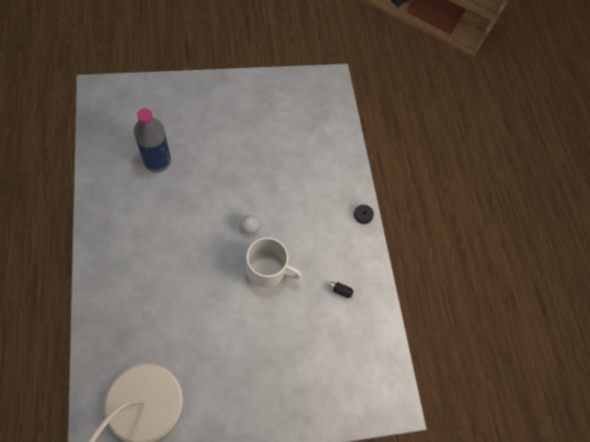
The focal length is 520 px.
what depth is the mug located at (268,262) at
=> 1164 mm
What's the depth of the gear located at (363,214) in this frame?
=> 1220 mm
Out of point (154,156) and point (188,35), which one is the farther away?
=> point (188,35)
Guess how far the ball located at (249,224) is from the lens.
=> 1155 mm
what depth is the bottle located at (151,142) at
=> 1105 mm
